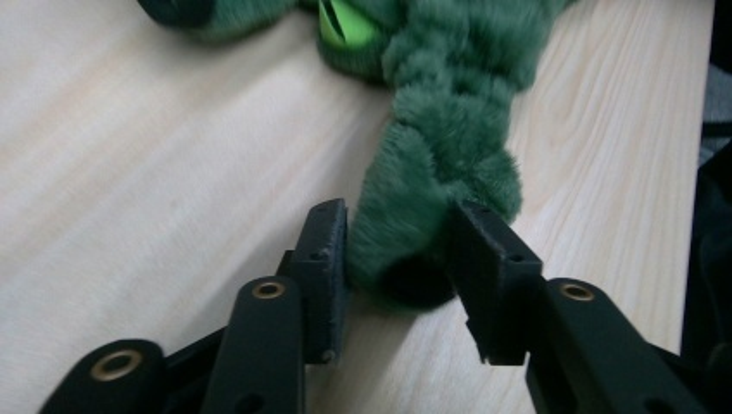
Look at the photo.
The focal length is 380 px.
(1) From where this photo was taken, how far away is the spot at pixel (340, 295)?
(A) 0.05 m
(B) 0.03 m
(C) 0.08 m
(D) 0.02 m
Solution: C
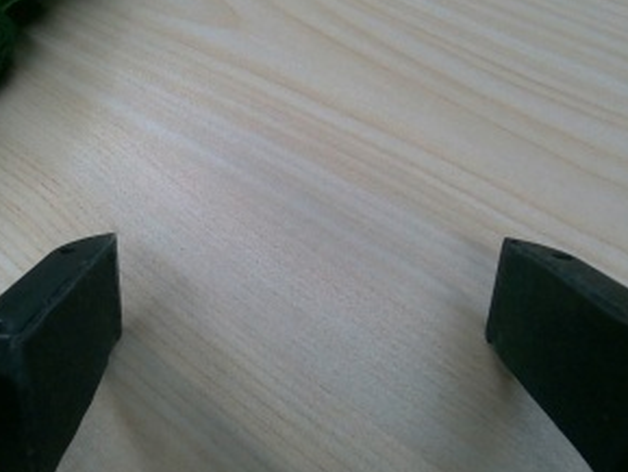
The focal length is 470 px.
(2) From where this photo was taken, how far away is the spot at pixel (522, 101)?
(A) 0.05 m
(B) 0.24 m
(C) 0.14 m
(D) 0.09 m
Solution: C
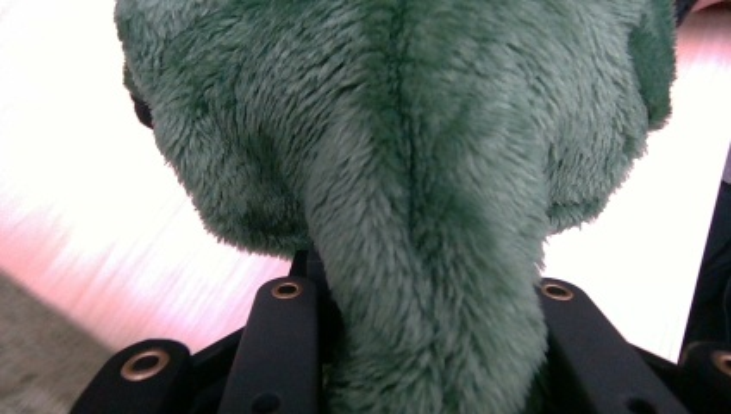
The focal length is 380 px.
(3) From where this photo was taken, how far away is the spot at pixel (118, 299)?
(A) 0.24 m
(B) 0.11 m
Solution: A
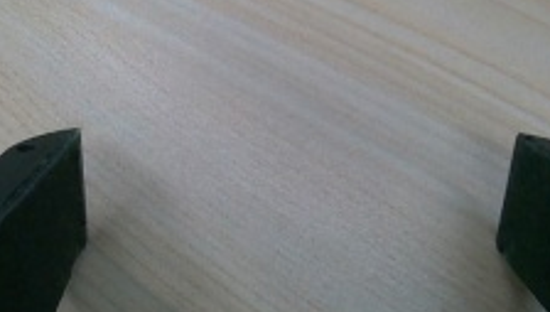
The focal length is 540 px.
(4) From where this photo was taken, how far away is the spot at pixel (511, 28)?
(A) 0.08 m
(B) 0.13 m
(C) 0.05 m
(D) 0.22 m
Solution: B
